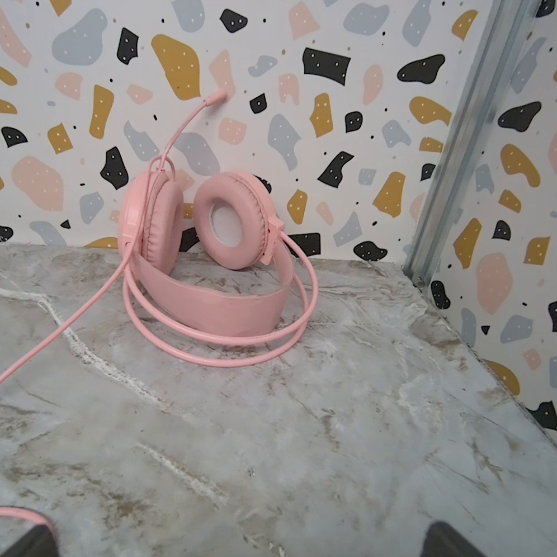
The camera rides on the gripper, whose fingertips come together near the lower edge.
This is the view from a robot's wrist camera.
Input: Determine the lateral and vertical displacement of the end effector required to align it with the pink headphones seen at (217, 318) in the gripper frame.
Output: left: 0.6 inches, down: 1.7 inches
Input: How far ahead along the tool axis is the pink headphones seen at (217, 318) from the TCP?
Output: about 8.4 inches
